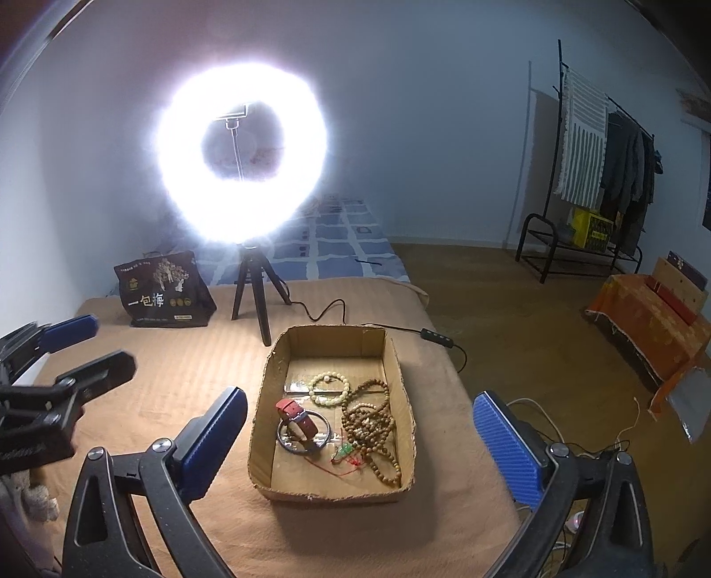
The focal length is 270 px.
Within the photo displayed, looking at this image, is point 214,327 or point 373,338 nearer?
point 373,338

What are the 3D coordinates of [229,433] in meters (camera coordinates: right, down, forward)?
(-0.049, 0.048, 0.089)

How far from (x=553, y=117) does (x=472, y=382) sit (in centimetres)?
208.6

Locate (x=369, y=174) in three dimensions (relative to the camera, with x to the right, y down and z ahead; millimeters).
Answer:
(73, -841, 1563)

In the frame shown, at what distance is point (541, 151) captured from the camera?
145.4cm

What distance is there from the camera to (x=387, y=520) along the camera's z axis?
23.7 cm

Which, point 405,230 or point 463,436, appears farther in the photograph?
point 405,230

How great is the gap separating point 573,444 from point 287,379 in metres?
0.854

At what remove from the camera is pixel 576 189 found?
123.3 cm

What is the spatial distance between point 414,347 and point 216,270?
62.0cm

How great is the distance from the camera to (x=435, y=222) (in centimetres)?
178.8

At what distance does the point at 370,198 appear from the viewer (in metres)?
1.658

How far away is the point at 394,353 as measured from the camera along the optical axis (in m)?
0.377

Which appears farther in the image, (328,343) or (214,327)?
(214,327)

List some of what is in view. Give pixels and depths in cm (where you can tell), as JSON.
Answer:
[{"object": "clothes rack", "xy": [549, 184]}, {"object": "black tripod", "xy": [257, 289], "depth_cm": 46.5}, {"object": "shallow cardboard tray", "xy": [262, 427], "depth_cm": 29.1}, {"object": "cream bead bracelet", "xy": [329, 389]}, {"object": "long brown bead string", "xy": [371, 420]}, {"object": "red-strap watch", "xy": [298, 420], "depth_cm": 28.9}]

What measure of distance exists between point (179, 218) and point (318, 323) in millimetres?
999

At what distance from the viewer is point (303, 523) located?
23.0 cm

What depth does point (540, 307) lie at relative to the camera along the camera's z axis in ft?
3.996
